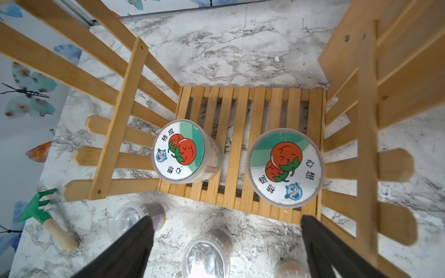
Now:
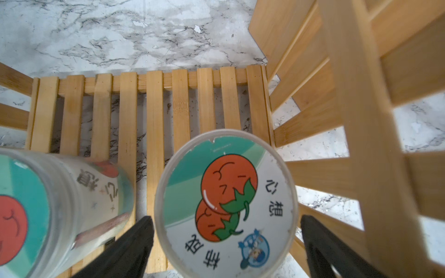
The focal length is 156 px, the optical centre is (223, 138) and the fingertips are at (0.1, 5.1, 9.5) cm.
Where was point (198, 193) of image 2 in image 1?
[269, 157]
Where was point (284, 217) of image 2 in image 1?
[314, 181]
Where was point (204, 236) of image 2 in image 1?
[268, 177]
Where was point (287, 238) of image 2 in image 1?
[314, 191]
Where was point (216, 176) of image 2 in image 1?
[279, 151]
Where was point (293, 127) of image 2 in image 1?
[336, 138]
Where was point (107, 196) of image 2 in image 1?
[215, 154]
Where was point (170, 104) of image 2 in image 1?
[250, 109]
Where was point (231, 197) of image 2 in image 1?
[285, 163]
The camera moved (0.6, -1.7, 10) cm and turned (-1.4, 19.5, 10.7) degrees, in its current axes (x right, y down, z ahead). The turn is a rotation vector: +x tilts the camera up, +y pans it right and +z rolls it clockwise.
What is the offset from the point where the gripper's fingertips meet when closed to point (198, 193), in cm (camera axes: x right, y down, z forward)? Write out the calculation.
In image 1: (269, 157)
Lens distortion: small
Without the rotation = (269, 157) rotated by (1.4, -19.5, -10.7) degrees = (217, 149)
Shift in y = 149 - 193 = -44 px
Pixels from centre = 149 - 138 = 11 px
Depth = (focal length * move down - pixels from centre * move ahead) / shift = (156 * (-1.7) - 11 * 10) / (-44) = (-265.2 - 110) / (-44) = -375.2 / (-44) = 8.5 cm
Right of the camera ~ -1.3 cm
Down from the camera ~ 2.8 cm
From the fingertips = (right, down, depth) - fingertips = (-1.3, 2.8, 8.5) - (0.1, 5.1, 9.5) = (-1.4, -2.3, -1.0) cm
Between the fingers? no
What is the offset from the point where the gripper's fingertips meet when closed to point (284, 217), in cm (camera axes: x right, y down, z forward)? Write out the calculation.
In image 1: (314, 181)
Lens distortion: small
Without the rotation = (314, 181) rotated by (1.4, -19.5, -10.7) degrees = (258, 161)
Shift in y = 161 - 217 = -56 px
Pixels from centre = 161 - 138 = 23 px
Depth = (focal length * move down - pixels from centre * move ahead) / shift = (156 * (-1.7) - 23 * 10) / (-56) = (-265.2 - 230) / (-56) = -495.2 / (-56) = 8.8 cm
Right of the camera ~ 3.5 cm
Down from the camera ~ 4.2 cm
From the fingertips = (right, down, depth) - fingertips = (3.5, 4.2, 8.8) - (0.1, 5.1, 9.5) = (3.4, -0.9, -0.7) cm
Between the fingers? maybe
